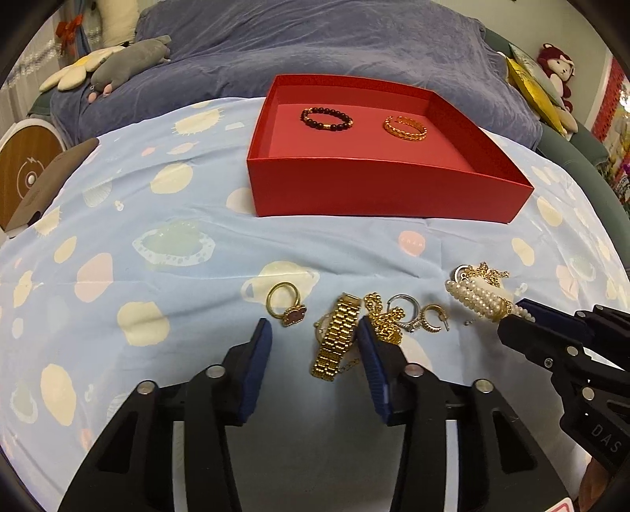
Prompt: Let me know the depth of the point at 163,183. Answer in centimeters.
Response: Roughly 18.7 centimeters from the viewpoint.

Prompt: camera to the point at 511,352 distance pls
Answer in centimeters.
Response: That's 11.9 centimeters.

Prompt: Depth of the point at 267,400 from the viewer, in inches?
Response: That's 4.1 inches.

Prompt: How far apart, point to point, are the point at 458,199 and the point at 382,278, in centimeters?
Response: I'd say 9.2 centimeters.

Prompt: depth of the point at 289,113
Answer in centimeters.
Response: The camera is 27.5 centimeters from the point at 289,113.

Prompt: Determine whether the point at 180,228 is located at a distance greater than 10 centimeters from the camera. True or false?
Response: True.

